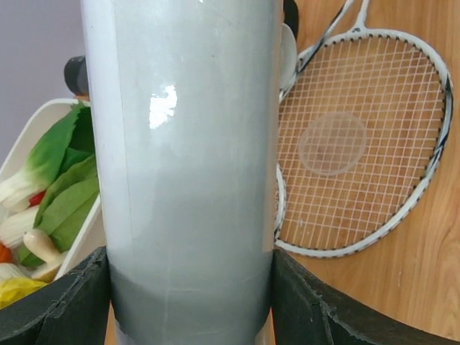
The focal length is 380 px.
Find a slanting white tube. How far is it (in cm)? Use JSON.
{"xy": [182, 61], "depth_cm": 9.4}
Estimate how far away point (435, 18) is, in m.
0.367
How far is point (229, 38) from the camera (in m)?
0.094
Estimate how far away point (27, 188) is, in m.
0.571
